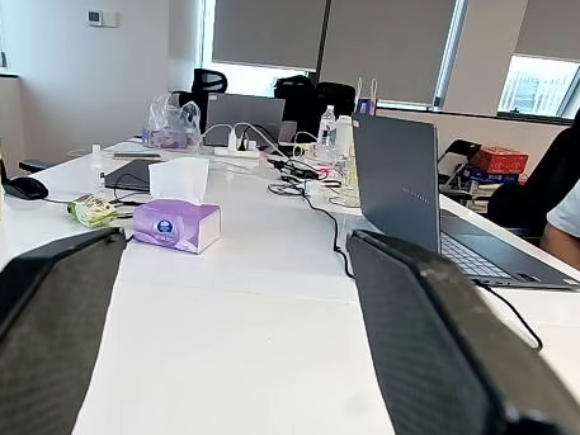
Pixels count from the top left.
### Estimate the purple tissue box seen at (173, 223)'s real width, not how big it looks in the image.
Something like 8 cm.

